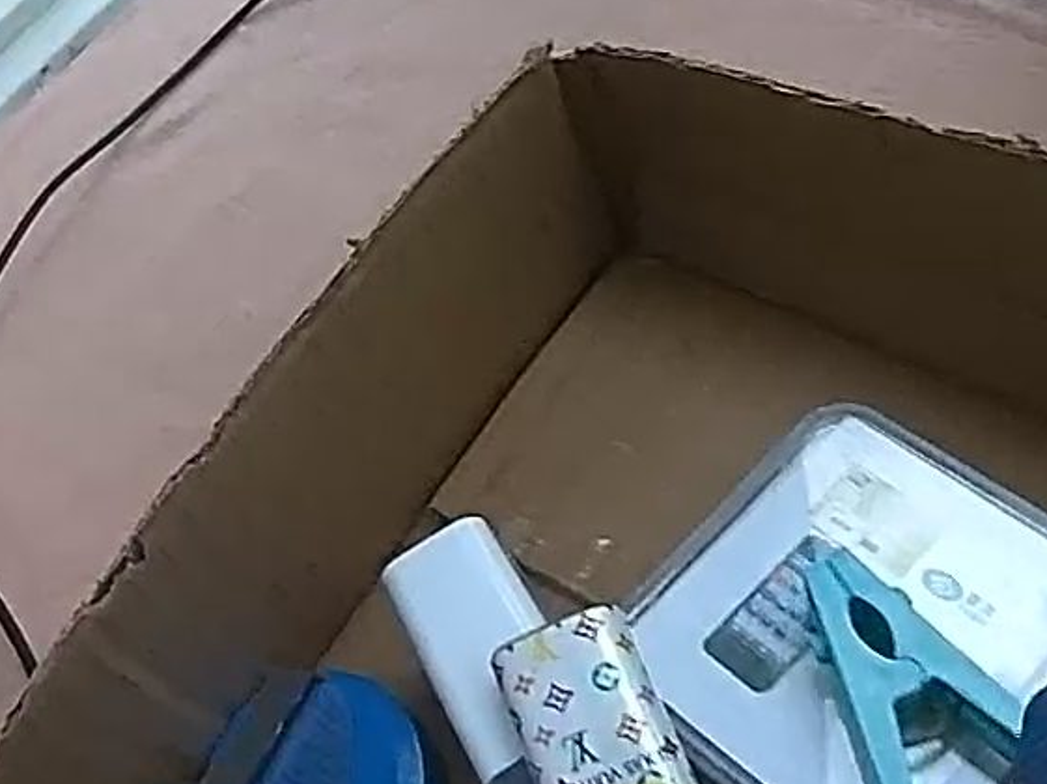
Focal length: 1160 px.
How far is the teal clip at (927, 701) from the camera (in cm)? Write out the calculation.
Actual size ≈ 2.3 cm
Opposite edges: (845, 730), (991, 679)
Size in the image = √((991 − 845)² + (730 − 679)²) = 155 px
Distance = focal length × actual size / size in the image = 1160 × 2.3 / 155 = 17.2 cm
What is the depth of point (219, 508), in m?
0.200
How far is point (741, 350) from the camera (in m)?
0.252
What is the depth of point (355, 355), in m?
0.216
